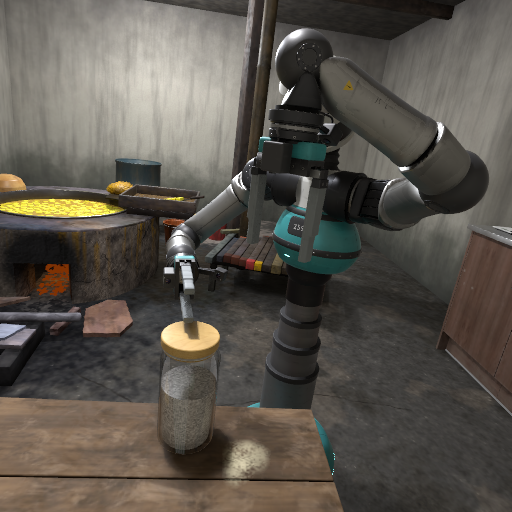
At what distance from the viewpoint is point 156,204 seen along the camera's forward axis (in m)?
3.027

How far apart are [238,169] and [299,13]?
8.189 feet

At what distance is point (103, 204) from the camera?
3.579 metres

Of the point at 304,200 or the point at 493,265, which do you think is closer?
the point at 304,200

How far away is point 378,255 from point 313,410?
3.264 meters

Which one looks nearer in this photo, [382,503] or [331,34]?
[382,503]

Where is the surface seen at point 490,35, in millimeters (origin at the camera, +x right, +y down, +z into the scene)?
(2026, -1905, 3206)

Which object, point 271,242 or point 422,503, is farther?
point 271,242

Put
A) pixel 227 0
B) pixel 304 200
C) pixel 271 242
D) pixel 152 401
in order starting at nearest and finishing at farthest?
1. pixel 304 200
2. pixel 152 401
3. pixel 271 242
4. pixel 227 0

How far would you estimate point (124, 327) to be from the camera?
92.65 inches

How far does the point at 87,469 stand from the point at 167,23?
18.367 ft

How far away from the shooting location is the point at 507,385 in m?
1.996

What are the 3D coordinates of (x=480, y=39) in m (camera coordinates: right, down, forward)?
(2.015, -1.943, 3.330)

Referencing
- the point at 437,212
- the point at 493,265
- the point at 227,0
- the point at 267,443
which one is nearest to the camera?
the point at 437,212

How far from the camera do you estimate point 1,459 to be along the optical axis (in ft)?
1.902

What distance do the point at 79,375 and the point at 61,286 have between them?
112.7cm

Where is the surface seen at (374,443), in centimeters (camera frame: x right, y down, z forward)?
(54.9, 86.9, 171.9)

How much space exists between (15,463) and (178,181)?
5.276 meters

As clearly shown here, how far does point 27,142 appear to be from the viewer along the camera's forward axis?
5243mm

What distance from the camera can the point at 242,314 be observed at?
277.8 cm

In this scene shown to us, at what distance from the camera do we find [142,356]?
213.8 cm

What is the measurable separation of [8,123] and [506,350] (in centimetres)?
605.2

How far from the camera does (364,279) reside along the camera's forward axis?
3841 millimetres
